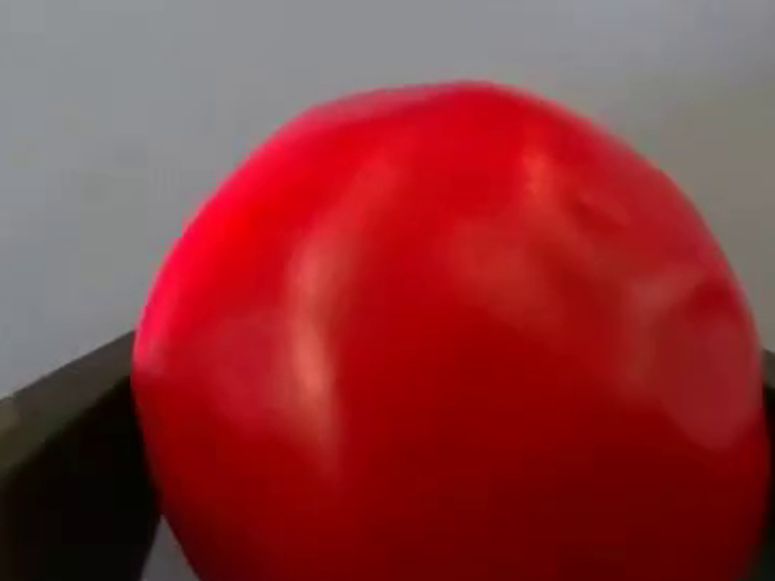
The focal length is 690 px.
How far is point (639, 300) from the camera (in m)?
0.07
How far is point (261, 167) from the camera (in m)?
0.08
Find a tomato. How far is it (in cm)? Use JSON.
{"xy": [449, 340], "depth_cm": 6.7}
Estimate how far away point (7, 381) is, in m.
0.11
